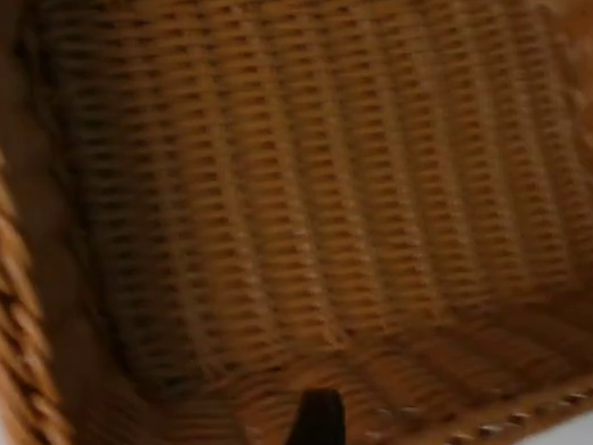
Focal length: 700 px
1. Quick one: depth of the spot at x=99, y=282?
Estimated at 23.9 centimeters.
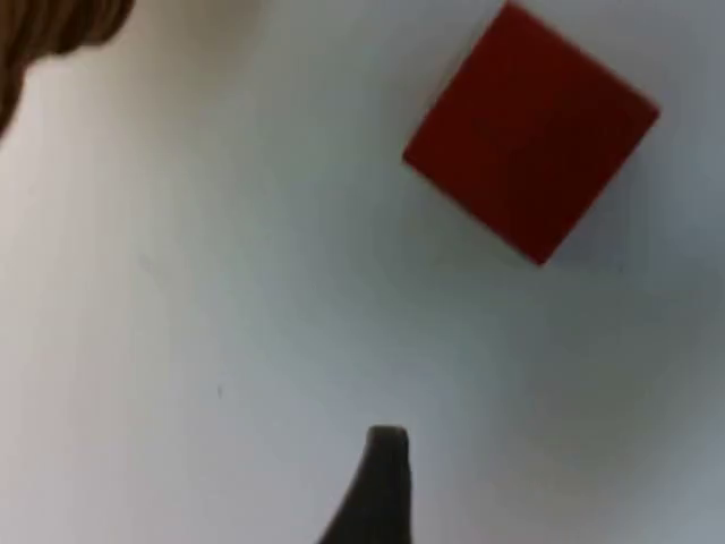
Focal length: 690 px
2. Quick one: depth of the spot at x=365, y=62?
Estimated at 25.0 centimeters.
